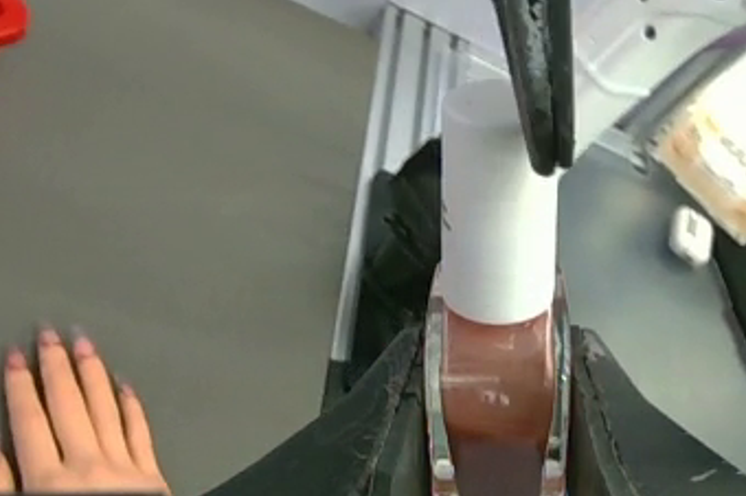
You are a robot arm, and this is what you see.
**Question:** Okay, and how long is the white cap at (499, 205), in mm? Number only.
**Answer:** 33

